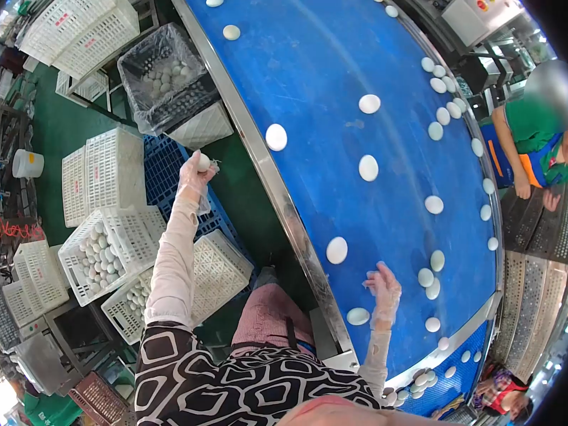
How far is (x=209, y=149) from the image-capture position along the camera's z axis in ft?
4.568

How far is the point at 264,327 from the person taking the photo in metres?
0.569

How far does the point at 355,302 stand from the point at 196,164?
0.530 meters

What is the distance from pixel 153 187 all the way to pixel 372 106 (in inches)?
49.24

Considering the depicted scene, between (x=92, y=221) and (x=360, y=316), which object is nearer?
(x=360, y=316)

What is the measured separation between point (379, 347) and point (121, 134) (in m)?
1.400

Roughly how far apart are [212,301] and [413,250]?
88.7cm

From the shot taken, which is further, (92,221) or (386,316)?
(92,221)

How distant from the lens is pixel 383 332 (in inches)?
15.79

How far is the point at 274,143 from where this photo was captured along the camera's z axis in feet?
1.476

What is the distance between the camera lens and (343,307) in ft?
1.653

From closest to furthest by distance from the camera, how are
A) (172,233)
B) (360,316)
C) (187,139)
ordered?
(172,233) → (360,316) → (187,139)

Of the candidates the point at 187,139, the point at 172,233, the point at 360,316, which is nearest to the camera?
the point at 172,233

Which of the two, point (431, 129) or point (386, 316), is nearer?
point (386, 316)

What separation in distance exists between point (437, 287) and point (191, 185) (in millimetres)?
717

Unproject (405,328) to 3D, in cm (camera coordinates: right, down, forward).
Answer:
(38.2, 34.7, 52.6)

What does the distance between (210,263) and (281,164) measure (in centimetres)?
66.5

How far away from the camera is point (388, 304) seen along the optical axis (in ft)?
1.391

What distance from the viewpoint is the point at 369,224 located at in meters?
0.506

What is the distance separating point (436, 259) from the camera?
50.2 cm

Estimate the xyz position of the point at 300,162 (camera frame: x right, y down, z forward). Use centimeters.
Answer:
(3.9, -11.5, 49.0)

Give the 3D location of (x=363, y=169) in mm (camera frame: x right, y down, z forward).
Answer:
(186, -101, 479)

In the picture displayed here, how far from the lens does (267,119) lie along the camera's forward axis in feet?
1.572
